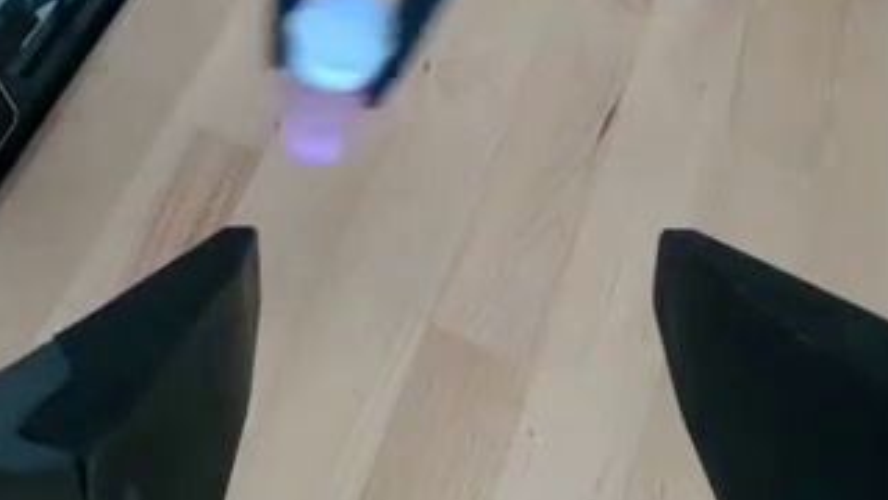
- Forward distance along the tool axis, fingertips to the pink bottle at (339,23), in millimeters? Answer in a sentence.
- The forward offset of the pink bottle at (339,23) from the gripper's fingertips along the tool axis is 127 millimetres.
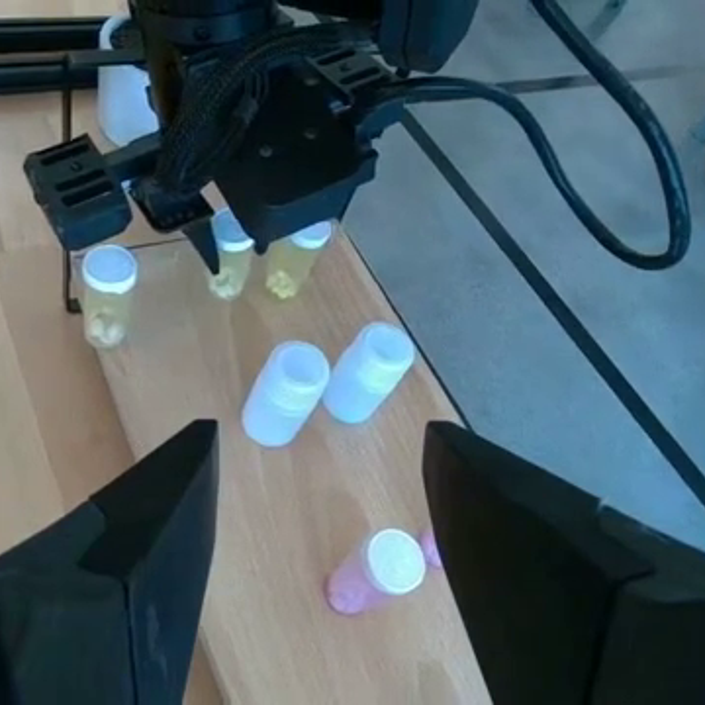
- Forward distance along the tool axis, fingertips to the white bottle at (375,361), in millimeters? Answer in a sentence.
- The forward offset of the white bottle at (375,361) from the gripper's fingertips along the tool axis is 214 millimetres.
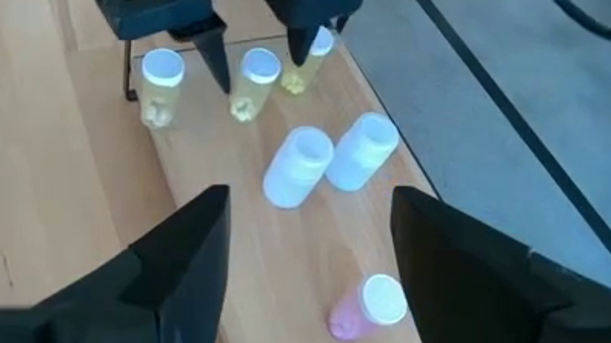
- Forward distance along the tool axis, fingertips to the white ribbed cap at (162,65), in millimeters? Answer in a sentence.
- The forward offset of the white ribbed cap at (162,65) from the gripper's fingertips along the tool axis is 222 millimetres.
